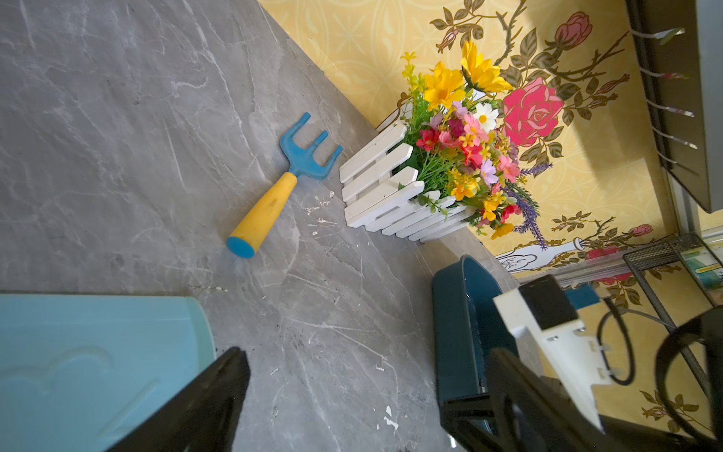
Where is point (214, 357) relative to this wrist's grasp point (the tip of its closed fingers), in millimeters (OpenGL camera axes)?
(-101, -37, -76)

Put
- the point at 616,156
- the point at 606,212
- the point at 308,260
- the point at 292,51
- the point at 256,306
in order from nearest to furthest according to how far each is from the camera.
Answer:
the point at 256,306 → the point at 308,260 → the point at 292,51 → the point at 616,156 → the point at 606,212

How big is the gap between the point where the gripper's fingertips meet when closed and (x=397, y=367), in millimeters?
249

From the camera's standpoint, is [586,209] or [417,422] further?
[586,209]

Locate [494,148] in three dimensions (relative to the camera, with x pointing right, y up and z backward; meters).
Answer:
(0.156, 0.079, -0.301)

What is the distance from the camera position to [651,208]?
60.2cm

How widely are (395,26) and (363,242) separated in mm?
335

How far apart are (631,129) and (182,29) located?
738mm

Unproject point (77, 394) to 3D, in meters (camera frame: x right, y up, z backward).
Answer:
(-0.154, -0.089, -0.136)

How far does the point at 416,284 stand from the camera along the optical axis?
408 mm

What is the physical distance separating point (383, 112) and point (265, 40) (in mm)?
239

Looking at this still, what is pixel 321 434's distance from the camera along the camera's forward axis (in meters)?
0.22

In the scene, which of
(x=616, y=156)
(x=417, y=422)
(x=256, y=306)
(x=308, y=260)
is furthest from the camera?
(x=616, y=156)

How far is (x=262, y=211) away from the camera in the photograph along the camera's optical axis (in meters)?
0.23

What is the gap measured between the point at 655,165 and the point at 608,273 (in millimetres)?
340

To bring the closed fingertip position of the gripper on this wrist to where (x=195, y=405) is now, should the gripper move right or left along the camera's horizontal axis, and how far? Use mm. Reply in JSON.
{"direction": "left", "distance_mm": 47}

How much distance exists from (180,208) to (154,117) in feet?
0.27

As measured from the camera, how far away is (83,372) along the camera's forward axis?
14.0 centimetres

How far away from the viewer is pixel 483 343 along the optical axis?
464 millimetres

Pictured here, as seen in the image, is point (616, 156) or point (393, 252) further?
point (616, 156)

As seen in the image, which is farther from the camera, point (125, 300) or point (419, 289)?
point (419, 289)

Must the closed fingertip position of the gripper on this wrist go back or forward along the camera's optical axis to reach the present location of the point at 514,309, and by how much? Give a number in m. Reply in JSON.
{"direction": "forward", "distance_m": 0.099}

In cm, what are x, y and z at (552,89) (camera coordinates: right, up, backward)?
(34.0, 21.9, -45.2)

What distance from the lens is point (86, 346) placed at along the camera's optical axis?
0.473 ft

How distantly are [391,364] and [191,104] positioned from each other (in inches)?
13.51

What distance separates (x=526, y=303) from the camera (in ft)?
0.63

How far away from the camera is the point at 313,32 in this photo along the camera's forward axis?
0.43 metres
